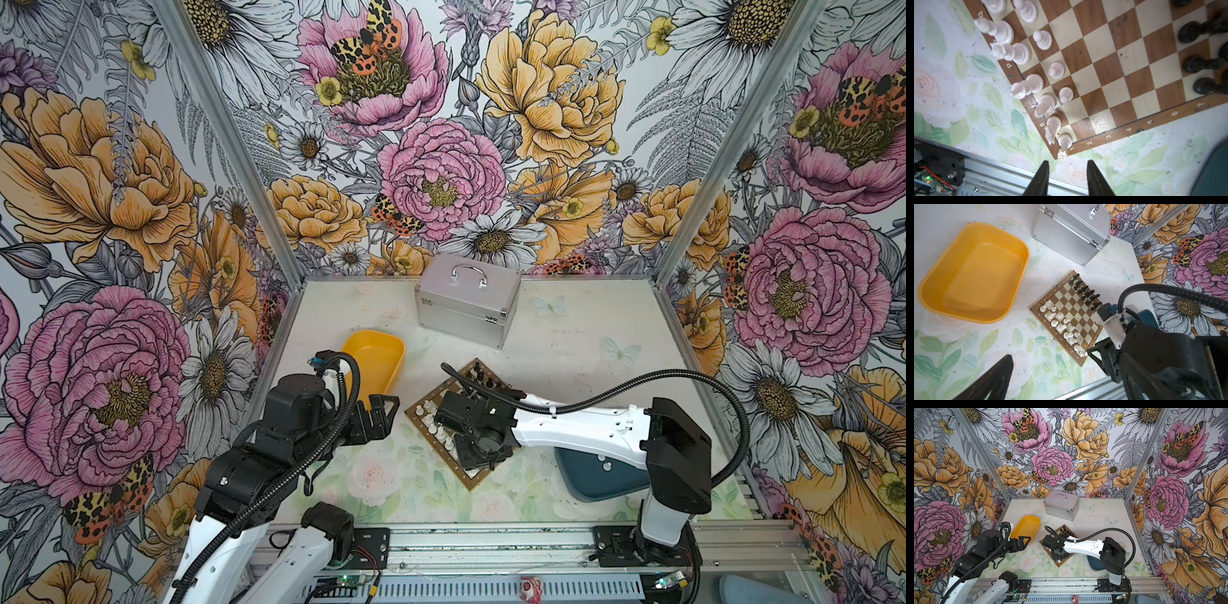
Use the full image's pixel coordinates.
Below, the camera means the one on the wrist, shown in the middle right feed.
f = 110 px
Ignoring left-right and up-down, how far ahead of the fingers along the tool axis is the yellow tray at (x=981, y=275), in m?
Roughly 0.249 m.
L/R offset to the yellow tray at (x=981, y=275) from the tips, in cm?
23.8 cm left.
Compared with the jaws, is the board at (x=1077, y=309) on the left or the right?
My answer: right.
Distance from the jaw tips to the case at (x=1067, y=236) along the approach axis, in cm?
39.2 cm in the pointing direction.
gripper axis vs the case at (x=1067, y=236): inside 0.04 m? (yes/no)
No
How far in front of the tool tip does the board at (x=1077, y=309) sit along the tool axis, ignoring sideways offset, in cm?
The board at (x=1077, y=309) is 28.9 cm ahead.
